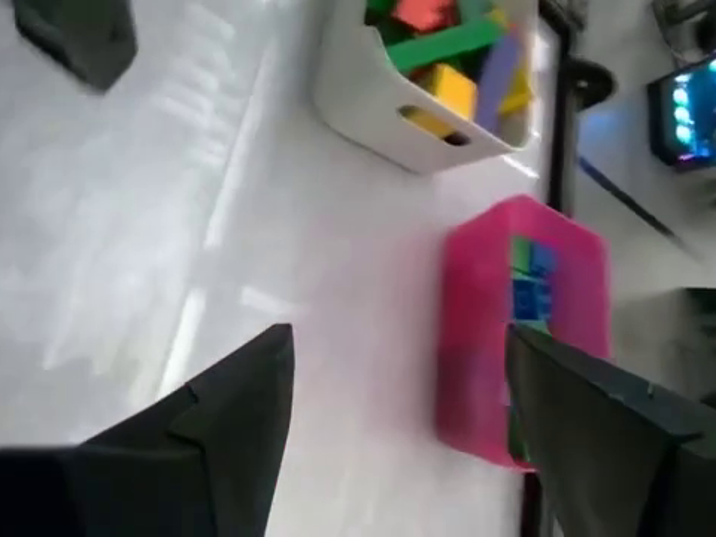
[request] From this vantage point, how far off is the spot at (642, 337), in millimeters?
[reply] ~2293 millimeters
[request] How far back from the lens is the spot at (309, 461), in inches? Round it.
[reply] ~11 inches
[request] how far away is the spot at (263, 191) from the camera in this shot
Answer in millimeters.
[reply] ~300 millimeters
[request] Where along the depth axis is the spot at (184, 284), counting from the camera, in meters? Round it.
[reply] ~0.26 meters
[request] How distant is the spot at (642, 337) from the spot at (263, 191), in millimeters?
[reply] ~2459 millimeters
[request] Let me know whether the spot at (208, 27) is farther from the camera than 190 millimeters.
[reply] Yes
